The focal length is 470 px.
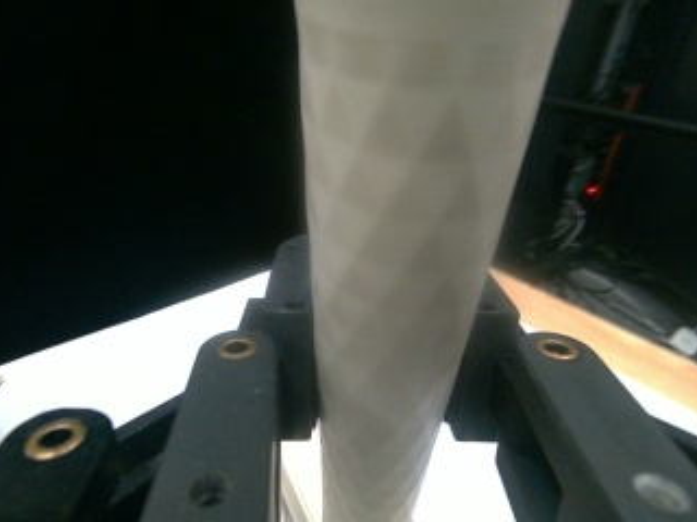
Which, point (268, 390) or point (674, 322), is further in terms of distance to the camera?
point (674, 322)

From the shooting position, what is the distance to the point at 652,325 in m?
1.604

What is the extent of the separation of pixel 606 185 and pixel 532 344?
6.608ft

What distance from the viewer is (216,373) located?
68 mm

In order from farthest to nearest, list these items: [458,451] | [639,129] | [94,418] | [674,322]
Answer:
[674,322], [639,129], [458,451], [94,418]

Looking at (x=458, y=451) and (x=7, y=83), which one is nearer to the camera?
(x=458, y=451)

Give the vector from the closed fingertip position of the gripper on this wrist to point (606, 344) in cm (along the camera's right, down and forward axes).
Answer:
(23.3, 6.9, 33.0)

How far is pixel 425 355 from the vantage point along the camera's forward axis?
67 mm

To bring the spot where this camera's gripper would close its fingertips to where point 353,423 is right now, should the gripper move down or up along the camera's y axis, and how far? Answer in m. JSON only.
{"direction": "down", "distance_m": 0.018}

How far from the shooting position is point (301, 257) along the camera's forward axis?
0.104m

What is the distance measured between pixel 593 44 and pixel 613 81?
0.484 ft

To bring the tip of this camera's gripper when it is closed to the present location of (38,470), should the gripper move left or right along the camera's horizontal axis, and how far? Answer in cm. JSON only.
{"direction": "left", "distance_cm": 4.1}

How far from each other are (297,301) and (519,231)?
1.678 meters

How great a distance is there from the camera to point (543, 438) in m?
0.063

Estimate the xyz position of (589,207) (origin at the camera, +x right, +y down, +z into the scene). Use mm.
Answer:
(908, -202, 1816)

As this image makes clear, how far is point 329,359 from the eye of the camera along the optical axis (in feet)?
0.240

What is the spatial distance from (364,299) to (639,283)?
200.1 centimetres

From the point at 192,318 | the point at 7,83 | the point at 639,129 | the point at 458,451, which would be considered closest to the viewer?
the point at 458,451

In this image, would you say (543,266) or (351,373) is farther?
(543,266)

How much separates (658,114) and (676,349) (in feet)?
2.645

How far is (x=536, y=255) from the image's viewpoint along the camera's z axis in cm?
175.4

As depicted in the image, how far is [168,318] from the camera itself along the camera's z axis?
1.336 feet

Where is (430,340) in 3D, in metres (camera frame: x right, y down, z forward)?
(0.011, 0.011, 0.065)

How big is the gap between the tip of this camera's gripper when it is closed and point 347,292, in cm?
5.1

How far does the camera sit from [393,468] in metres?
0.084

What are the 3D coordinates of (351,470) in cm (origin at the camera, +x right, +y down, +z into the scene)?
(0.1, 3.8, 8.5)

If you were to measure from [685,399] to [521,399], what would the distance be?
1.339 feet
